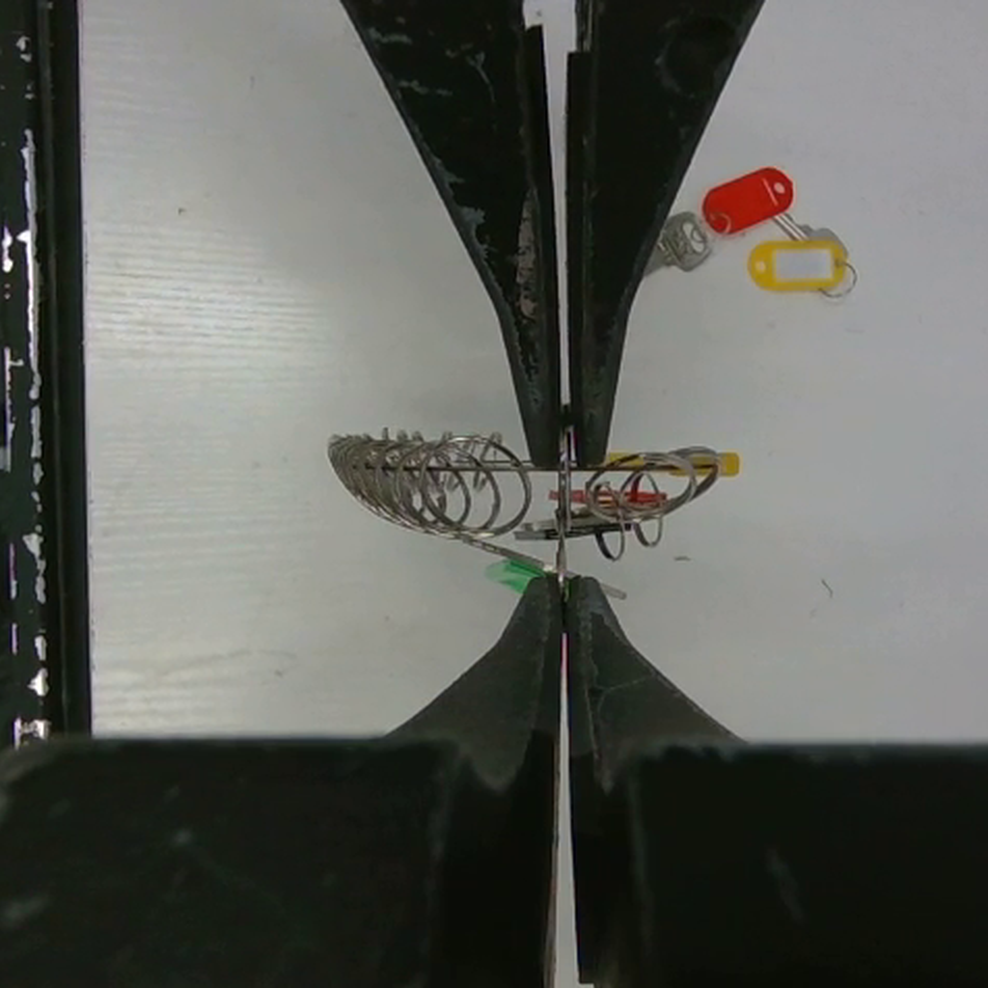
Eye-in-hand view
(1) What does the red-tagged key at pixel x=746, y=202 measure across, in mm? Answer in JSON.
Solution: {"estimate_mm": 22}
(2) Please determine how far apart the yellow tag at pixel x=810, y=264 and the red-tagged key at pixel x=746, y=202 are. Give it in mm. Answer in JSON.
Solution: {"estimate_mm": 42}
